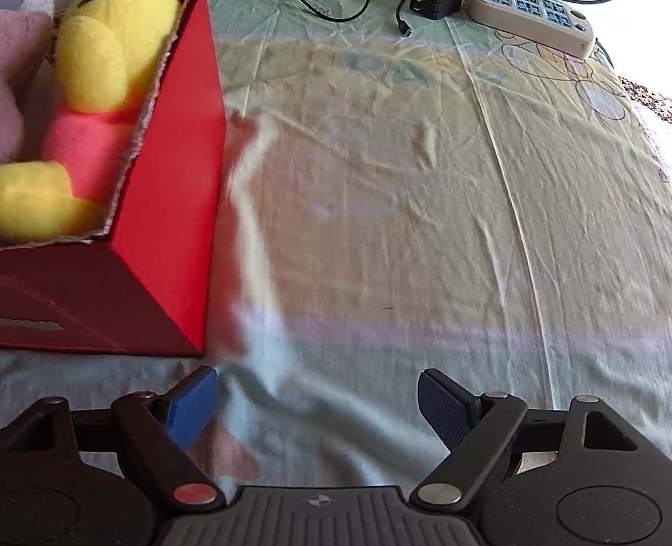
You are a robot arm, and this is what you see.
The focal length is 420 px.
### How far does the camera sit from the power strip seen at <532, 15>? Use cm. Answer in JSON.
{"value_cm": 38.7}

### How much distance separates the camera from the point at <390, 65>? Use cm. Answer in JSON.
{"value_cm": 36.0}

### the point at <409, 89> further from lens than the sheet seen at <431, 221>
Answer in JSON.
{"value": true}

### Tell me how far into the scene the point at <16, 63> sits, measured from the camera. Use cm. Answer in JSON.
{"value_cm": 14.3}

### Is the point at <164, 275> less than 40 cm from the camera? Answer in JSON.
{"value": true}

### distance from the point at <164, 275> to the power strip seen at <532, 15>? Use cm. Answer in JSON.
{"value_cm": 48.8}

